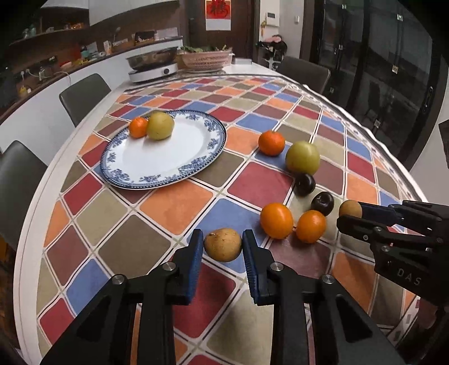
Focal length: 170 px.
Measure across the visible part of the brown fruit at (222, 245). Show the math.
Real size ≈ 2.5 cm
Opposite edges: (222, 227), (222, 262)
Apparent size = 262 - 227 = 35 px
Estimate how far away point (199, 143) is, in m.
0.266
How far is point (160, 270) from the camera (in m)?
0.074
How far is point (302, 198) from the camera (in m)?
0.199
